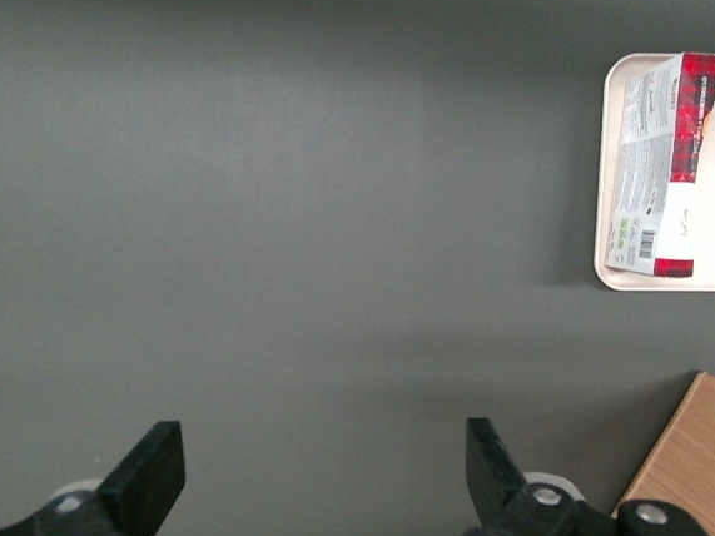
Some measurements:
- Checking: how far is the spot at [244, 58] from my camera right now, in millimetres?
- Roughly 542 millimetres.
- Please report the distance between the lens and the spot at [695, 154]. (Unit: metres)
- Close to 0.450 metres.
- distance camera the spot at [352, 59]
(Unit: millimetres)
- The camera is 542 millimetres from the spot at [352, 59].
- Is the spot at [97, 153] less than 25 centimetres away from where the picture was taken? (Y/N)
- N
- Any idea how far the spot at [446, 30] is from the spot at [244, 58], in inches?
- Roughly 8.9 inches in a straight line.
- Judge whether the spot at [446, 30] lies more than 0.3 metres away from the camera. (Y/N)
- Y
